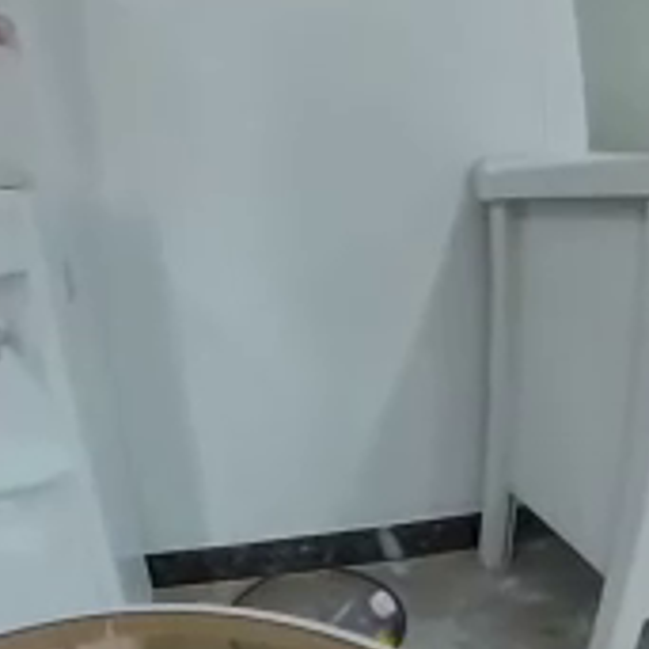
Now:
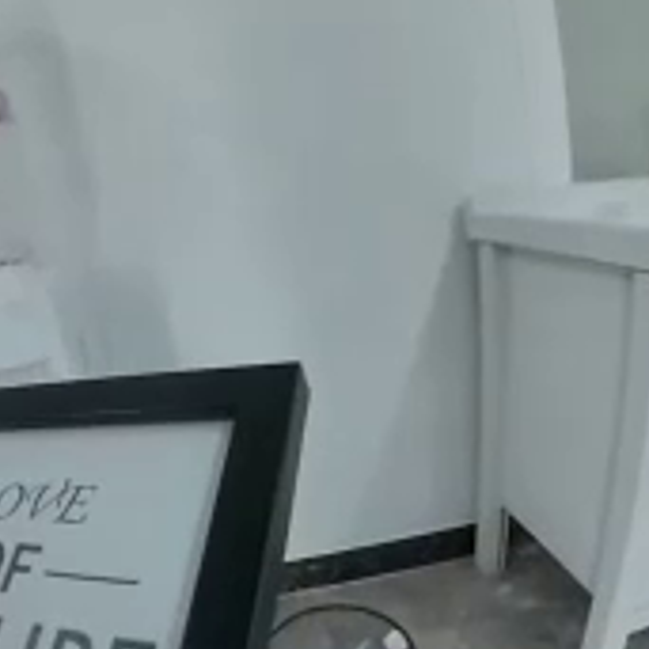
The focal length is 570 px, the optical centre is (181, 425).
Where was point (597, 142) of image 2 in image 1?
[615, 118]
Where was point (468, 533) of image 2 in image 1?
[472, 522]
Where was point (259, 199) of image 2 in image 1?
[264, 148]
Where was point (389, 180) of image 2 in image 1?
[397, 137]
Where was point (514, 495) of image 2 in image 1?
[522, 478]
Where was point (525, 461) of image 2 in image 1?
[534, 439]
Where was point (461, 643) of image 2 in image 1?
[459, 632]
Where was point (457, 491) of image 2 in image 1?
[461, 475]
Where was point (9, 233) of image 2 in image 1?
[4, 155]
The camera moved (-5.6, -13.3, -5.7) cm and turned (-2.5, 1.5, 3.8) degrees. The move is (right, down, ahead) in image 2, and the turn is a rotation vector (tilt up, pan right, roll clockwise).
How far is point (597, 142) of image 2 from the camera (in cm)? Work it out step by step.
In image 1: (615, 118)
Lens distortion: too large to triangulate
Estimated depth ≈ 105.0 cm
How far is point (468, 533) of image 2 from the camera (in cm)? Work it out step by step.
In image 1: (472, 522)
Lens distortion: too large to triangulate
Estimated depth ≈ 128.7 cm
